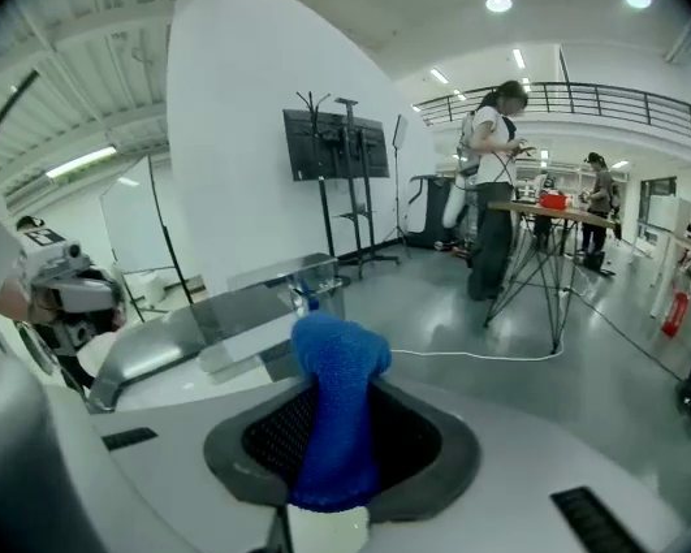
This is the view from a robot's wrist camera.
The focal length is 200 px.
The camera sees the spot at pixel (178, 358) at a depth of 30 centimeters.
The photo places the spot at pixel (344, 240) at a depth of 239 centimeters.
The spot at pixel (379, 160) sits 200 centimeters from the camera.
Along the camera's viewing axis, the spot at pixel (454, 124) is 386 centimeters out.
Comparing how far the spot at pixel (457, 116) and the spot at pixel (471, 276) are from the camera, the farther is the spot at pixel (457, 116).
